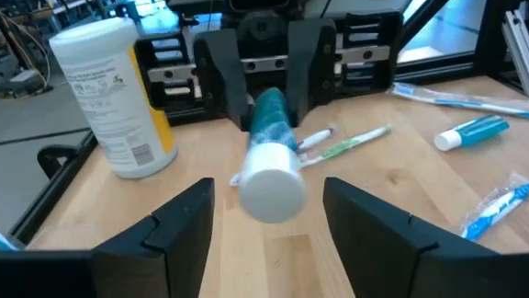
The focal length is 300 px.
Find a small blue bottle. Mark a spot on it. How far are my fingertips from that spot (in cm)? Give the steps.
Where the fingertips would meet: pixel (267, 187), depth ~ 11.0 cm
Small blue bottle: pixel (473, 131), depth ~ 37.5 cm
Ahead = object depth - fingertip depth = 37.5 - 11.0 = 26.5 cm
Right of the fingertips ~ 28.7 cm
Down from the fingertips ~ -2.3 cm
Straight-line distance = sqrt(ahead**2 + right**2 + down**2) = sqrt(26.5**2 + 28.7**2 + (-2.3)**2) = 39.1 cm
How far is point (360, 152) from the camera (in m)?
0.409
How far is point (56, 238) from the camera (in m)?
0.373
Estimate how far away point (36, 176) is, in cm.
207.2
